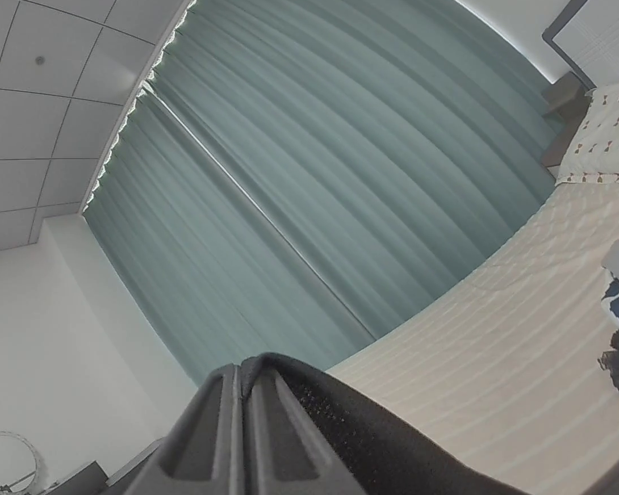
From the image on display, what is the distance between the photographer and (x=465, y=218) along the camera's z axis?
1534mm

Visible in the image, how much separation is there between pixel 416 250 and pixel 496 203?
490 millimetres

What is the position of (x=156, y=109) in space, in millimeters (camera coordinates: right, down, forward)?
(-1180, -1100, 1951)

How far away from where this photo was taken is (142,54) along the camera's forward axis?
1729mm

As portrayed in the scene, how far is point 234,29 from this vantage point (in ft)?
5.334

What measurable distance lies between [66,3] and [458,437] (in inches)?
99.73

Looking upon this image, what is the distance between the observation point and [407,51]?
1.405m

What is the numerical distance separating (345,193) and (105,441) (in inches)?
98.01

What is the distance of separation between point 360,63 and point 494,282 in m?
1.277

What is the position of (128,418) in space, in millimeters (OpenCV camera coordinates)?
(-1377, 1445, 1921)

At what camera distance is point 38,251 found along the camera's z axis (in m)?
2.156

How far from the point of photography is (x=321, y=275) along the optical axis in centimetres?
183.6

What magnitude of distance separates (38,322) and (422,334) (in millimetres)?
2809

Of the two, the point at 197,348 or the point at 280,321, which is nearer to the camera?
the point at 280,321

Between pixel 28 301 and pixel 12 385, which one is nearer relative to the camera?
pixel 12 385

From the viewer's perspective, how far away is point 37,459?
1253mm

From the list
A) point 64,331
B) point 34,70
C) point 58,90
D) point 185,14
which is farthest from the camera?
point 64,331

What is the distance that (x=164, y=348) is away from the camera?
7.890ft

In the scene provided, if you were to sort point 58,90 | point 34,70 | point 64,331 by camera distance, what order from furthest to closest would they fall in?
point 64,331, point 58,90, point 34,70

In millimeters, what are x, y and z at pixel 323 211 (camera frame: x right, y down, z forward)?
(89, -210, 1751)

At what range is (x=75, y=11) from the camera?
3.439 ft

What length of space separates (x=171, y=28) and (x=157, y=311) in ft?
7.921

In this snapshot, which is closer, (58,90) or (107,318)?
(58,90)
